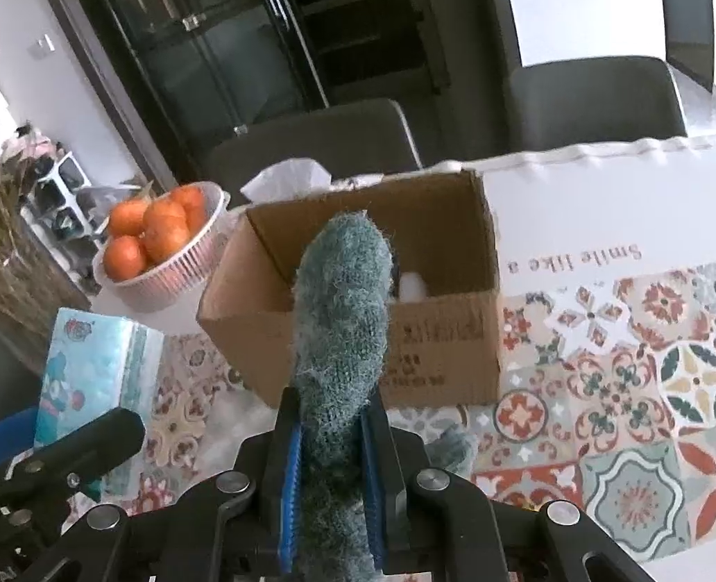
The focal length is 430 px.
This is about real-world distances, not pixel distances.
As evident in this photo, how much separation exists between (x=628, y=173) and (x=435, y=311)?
0.478 m

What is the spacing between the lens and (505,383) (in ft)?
1.239

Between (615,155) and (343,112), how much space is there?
45.4 cm

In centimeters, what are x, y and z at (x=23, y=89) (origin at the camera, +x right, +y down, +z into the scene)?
(-148.9, -91.4, 132.4)

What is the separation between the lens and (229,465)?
39.4 centimetres

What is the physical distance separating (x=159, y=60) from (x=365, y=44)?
1.921 metres

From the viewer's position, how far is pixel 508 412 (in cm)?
35.6

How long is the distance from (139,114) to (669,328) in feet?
6.261

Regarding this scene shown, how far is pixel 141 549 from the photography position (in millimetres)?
62

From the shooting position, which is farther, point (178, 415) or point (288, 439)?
point (178, 415)

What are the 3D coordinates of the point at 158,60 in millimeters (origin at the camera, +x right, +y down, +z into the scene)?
(-786, -931, 1400)

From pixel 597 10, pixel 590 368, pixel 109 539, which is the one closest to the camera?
pixel 109 539

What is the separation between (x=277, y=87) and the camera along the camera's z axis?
4.882 ft

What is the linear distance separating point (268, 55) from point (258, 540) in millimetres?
1640

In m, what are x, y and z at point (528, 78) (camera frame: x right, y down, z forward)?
(0.295, -0.357, 0.624)

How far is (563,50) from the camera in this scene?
1.170 m

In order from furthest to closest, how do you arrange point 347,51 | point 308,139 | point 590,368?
point 347,51
point 308,139
point 590,368

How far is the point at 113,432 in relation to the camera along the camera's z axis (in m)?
0.121

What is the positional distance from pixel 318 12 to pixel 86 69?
2.028m

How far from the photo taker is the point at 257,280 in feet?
1.411

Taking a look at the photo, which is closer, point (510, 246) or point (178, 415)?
point (178, 415)

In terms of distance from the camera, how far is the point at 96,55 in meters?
1.285

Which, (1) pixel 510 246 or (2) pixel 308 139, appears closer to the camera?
(1) pixel 510 246
